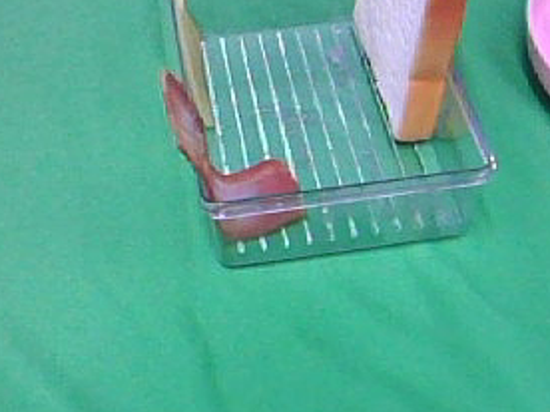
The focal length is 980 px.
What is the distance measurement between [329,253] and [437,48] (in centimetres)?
11.0

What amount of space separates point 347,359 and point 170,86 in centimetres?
14.2

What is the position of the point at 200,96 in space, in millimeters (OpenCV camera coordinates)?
(-39, -56, 511)

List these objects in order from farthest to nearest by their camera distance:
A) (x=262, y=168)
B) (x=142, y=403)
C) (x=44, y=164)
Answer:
(x=44, y=164) > (x=262, y=168) > (x=142, y=403)

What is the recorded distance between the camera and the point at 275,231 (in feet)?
1.523

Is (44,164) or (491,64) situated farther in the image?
(491,64)

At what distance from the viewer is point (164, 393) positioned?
1.375 ft

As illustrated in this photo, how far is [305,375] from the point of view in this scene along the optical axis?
0.424 m

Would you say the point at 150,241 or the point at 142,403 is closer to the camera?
the point at 142,403

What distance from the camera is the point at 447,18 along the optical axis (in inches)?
18.10

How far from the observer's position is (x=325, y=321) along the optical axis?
44.3cm

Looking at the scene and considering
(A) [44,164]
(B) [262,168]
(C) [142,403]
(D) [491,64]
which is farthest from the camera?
(D) [491,64]

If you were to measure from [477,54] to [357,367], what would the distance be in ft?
0.741

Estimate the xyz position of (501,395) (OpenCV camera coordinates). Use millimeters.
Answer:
(97, 81, 416)

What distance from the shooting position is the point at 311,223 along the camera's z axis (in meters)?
0.461

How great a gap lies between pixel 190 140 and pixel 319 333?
10.3cm

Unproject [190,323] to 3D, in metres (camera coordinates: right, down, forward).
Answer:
(-0.038, 0.053, 0.444)

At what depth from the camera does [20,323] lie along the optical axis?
17.54 inches

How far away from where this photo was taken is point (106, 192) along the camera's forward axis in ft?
1.639

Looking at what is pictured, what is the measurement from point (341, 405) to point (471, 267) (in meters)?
0.098

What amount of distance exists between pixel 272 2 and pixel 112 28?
9.5 cm

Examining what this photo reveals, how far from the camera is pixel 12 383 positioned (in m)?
0.424

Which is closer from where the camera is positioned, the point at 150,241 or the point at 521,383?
the point at 521,383
